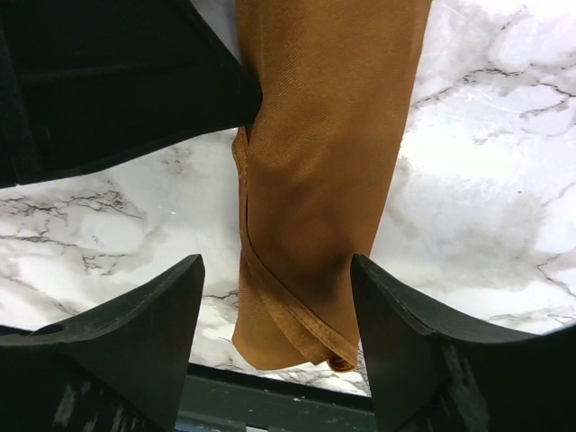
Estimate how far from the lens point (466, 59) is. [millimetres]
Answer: 126 mm.
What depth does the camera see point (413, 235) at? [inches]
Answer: 6.5 in.
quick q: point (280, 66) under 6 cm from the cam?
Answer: No.
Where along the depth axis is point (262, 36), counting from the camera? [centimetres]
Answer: 11.7 cm.
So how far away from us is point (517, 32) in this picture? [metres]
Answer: 0.121 m.
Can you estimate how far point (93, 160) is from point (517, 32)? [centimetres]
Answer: 14.2 cm.
